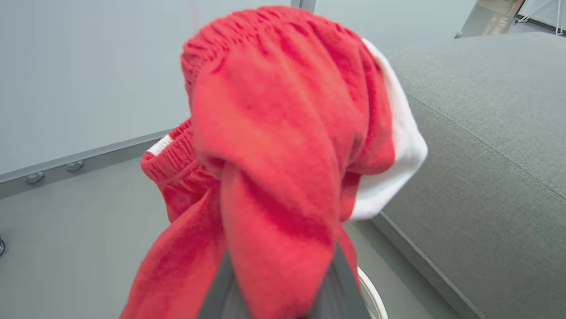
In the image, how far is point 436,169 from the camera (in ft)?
1.254

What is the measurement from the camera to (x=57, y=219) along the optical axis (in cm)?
49.9

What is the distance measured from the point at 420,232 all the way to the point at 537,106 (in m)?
0.257

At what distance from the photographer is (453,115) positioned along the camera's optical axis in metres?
0.377

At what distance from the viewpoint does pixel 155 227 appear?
0.519 metres

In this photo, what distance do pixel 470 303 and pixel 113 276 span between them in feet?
1.965

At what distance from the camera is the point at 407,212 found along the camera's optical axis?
0.436 m

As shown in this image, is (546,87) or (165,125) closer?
(546,87)

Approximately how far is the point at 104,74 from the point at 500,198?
0.671m

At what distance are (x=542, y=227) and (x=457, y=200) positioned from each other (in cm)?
9.4

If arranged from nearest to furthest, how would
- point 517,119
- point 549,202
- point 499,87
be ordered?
point 549,202
point 517,119
point 499,87

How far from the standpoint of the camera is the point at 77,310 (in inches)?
15.76

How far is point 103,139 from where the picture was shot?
21.52 inches

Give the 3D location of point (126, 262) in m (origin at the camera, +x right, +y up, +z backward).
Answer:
(-0.293, -0.194, -0.464)

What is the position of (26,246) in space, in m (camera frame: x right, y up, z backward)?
(-0.492, -0.167, -0.453)

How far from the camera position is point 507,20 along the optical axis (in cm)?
267.4

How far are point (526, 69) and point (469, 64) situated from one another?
11.6 cm

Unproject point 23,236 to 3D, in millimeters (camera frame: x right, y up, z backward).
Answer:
(-511, -152, -464)

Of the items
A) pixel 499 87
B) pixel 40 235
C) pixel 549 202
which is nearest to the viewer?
pixel 549 202

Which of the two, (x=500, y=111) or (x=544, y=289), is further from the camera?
(x=500, y=111)

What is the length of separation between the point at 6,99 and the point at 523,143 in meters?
0.795

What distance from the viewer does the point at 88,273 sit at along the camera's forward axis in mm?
442
